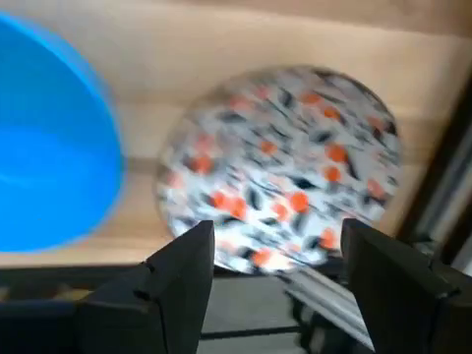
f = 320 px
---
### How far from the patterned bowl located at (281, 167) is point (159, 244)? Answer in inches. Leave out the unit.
4.9

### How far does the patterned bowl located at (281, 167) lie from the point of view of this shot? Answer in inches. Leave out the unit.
7.3

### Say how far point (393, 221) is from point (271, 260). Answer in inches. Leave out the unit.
5.3

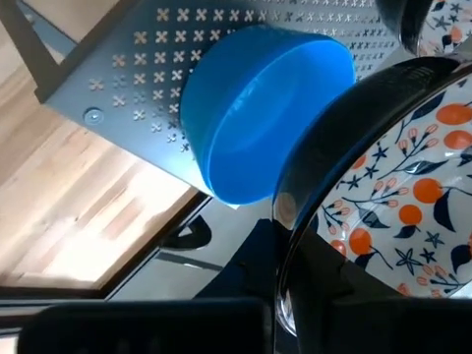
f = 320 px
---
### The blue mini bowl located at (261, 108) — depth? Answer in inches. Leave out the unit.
9.5

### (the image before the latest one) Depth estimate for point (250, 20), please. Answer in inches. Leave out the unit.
6.7

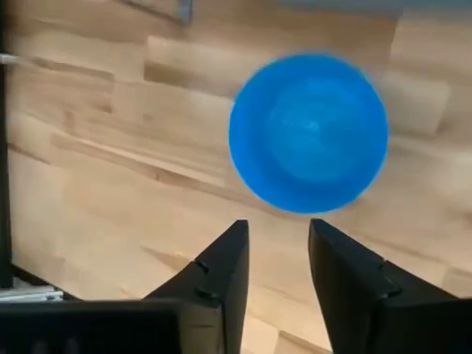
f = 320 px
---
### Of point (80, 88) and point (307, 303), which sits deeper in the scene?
point (80, 88)

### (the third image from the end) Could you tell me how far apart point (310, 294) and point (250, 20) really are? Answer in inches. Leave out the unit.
7.9

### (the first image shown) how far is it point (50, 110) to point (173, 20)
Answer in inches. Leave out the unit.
3.3

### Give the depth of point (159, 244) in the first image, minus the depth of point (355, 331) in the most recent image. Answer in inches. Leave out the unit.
7.4

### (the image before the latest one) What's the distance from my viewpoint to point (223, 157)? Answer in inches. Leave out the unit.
9.2

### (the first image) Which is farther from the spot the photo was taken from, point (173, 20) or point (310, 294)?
point (310, 294)

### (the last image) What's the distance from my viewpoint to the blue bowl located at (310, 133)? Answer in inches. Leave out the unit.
11.1

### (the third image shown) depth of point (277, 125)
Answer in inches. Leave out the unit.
11.4

